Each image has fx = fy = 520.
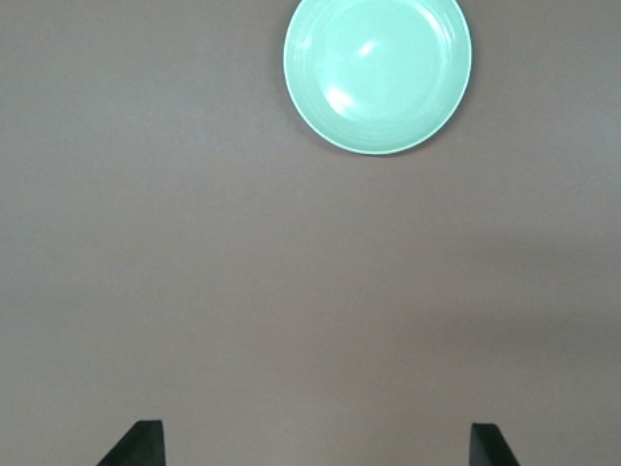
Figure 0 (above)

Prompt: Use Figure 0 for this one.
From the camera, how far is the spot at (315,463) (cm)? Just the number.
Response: 64.1

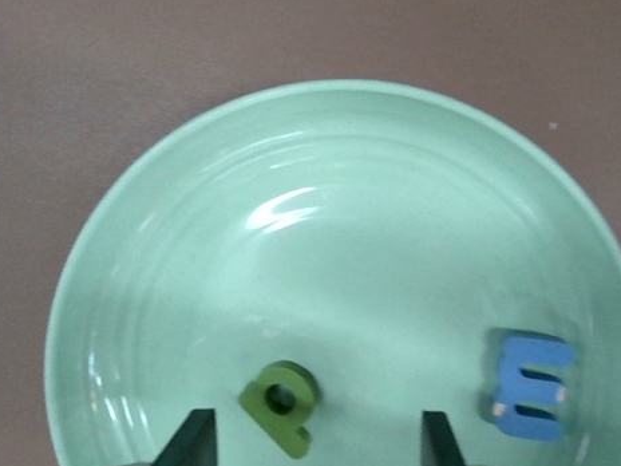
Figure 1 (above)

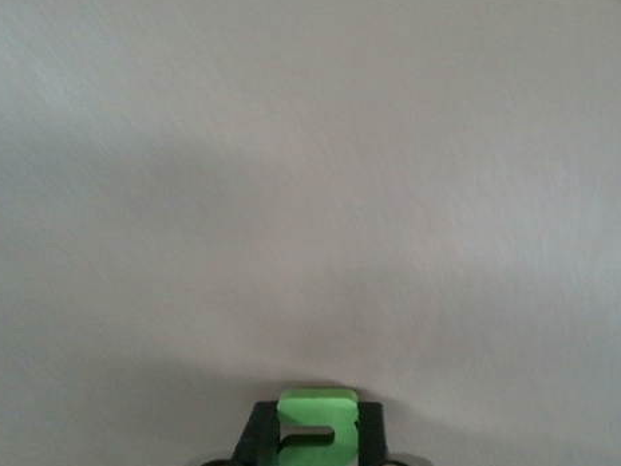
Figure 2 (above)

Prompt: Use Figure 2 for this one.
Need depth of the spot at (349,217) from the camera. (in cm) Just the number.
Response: 15.9

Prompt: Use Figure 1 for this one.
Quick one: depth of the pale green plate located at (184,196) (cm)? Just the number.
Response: 18.2

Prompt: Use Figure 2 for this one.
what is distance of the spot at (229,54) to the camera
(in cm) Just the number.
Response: 15.8

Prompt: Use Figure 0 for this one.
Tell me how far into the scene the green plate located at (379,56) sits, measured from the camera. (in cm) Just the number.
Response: 57.3

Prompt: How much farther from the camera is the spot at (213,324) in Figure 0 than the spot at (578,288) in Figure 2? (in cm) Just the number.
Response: 48.0

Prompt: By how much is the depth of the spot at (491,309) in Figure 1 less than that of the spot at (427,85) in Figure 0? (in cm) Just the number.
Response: 38.8

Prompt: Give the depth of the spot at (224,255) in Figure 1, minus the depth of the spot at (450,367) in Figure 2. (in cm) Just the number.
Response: 2.9

